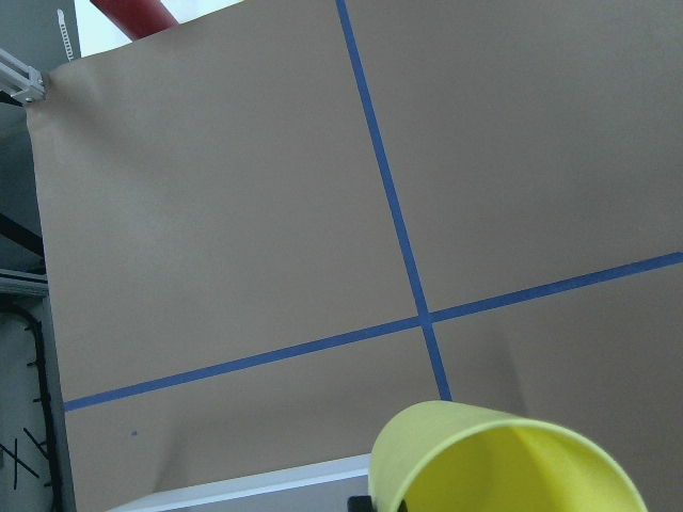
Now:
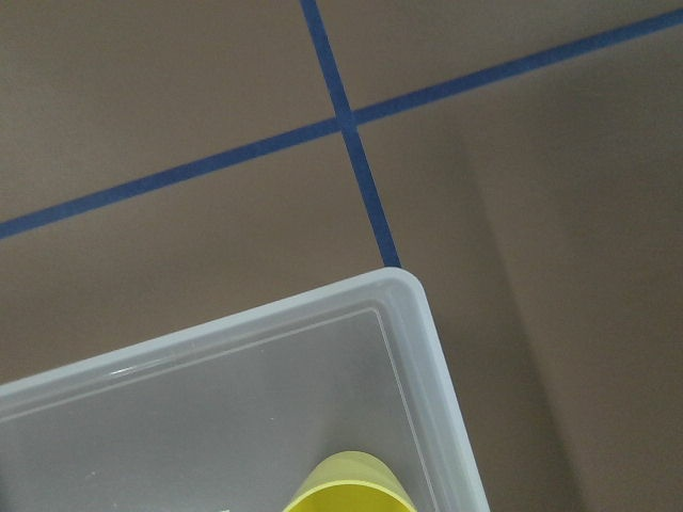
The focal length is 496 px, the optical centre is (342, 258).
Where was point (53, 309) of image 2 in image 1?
[212, 413]
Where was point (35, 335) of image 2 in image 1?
[199, 430]
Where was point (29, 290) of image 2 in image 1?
[196, 398]
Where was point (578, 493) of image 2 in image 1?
out of view
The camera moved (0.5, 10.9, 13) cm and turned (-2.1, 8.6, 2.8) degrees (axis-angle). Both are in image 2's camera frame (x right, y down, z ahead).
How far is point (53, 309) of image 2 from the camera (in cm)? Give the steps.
Match in image 1: (212, 413)
Lens distortion: small
With the camera's turn undone = (212, 413) rotated by (2.1, -8.6, -2.8) degrees = (138, 409)
Disparity in y = 409 - 309 = 100 px
Pixels from centre = 409 - 258 = 151 px
Depth = (focal length * move down - pixels from centre * move ahead) / disparity = (496 * 10.9 - 151 * 13) / 100 = (5406.4 - 1963) / 100 = 3443.4 / 100 = 34.4 cm
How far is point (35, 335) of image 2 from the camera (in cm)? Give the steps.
Match in image 1: (199, 430)
Lens distortion: small
With the camera's turn undone = (199, 430) rotated by (2.1, -8.6, -2.8) degrees = (125, 428)
Disparity in y = 428 - 335 = 93 px
Pixels from centre = 428 - 258 = 170 px
Depth = (focal length * move down - pixels from centre * move ahead) / disparity = (496 * 10.9 - 170 * 13) / 93 = (5406.4 - 2210) / 93 = 3196.4 / 93 = 34.4 cm
